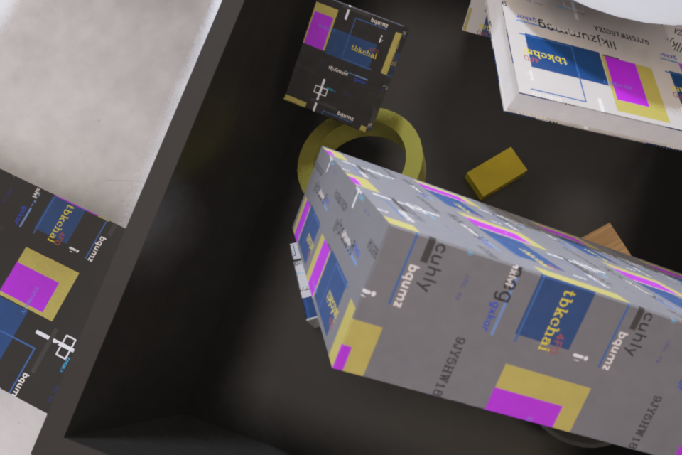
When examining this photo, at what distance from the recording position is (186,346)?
48.8cm

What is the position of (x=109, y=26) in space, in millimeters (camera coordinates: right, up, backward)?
(-236, 205, -636)

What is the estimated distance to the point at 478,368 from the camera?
22.9 centimetres

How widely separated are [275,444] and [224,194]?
8.74 inches

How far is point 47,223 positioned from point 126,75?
16.8 cm

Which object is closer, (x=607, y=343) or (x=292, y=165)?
(x=607, y=343)

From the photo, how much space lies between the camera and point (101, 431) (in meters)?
0.371

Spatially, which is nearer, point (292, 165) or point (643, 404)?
point (643, 404)

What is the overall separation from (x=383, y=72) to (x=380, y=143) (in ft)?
0.399

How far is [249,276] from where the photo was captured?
0.566m

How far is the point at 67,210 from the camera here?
55.9 centimetres

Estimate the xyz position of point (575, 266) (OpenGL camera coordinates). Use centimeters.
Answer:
(10.4, -1.7, -27.6)

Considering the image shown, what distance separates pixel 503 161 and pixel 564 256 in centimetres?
28.0

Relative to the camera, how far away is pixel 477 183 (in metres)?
0.562

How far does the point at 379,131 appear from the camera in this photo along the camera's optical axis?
52.2cm

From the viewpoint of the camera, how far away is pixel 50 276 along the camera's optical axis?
0.546 metres

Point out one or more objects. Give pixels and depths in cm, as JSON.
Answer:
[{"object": "box", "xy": [346, 63], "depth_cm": 48.0}]

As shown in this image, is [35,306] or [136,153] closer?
[35,306]
